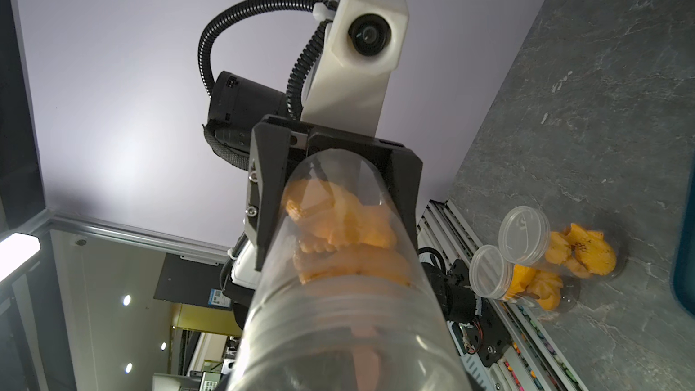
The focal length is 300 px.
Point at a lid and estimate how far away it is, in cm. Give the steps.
Pixel: (525, 228)
Opposite edges: (500, 229), (548, 241)
Span in pixels = sqrt((548 - 500)**2 + (241 - 229)**2) = 49 px
True span ~ 5.6 cm
Depth = focal length * true span / span in pixels = 300 * 5.6 / 49 = 34.3 cm
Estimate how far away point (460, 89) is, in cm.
64.3
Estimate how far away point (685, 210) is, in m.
0.295
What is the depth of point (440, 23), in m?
0.589
